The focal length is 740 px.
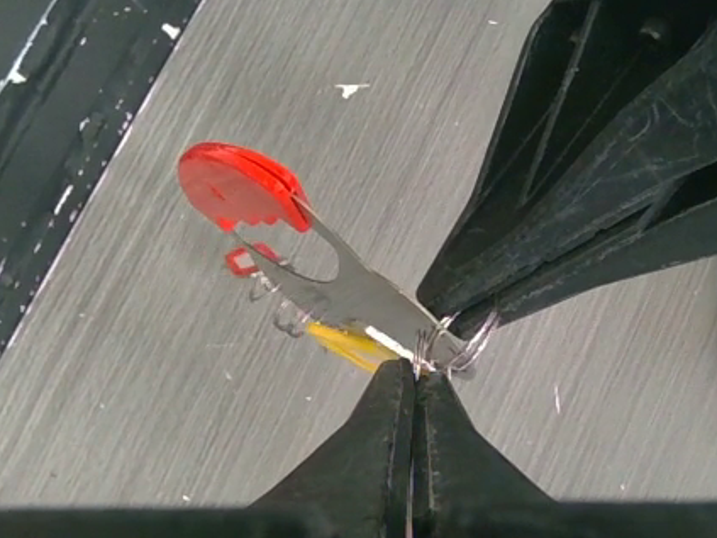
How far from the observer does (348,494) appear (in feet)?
0.268

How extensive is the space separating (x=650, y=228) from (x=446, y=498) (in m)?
0.081

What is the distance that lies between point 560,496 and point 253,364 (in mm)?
297

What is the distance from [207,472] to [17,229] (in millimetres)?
177

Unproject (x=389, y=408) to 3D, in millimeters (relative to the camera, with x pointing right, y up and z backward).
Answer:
(5, -22, -114)

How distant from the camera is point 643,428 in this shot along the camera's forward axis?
628 millimetres

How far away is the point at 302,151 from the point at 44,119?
14.2 centimetres

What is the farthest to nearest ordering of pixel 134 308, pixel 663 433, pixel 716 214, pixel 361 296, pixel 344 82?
pixel 663 433 > pixel 344 82 > pixel 134 308 > pixel 361 296 > pixel 716 214

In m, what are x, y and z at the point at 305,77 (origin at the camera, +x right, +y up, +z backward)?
(-0.030, 0.116, -0.452)

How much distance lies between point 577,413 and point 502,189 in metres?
0.463

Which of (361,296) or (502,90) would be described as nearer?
(361,296)

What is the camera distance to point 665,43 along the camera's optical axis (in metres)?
0.138

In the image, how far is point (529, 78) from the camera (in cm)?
17.2

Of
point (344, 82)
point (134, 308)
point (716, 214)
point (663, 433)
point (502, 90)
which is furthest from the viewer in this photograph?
point (663, 433)

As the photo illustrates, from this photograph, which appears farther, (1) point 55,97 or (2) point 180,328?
(2) point 180,328

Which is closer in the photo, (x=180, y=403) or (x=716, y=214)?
(x=716, y=214)

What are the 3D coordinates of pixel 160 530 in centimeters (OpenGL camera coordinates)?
(-0.9, -1.2, -3.5)

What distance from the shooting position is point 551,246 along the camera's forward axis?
0.488 feet

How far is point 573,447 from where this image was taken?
0.592 m

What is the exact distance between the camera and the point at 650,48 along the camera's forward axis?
144 mm

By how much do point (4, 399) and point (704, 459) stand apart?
23.45 inches

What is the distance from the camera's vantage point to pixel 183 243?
433 mm

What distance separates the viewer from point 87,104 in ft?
1.317
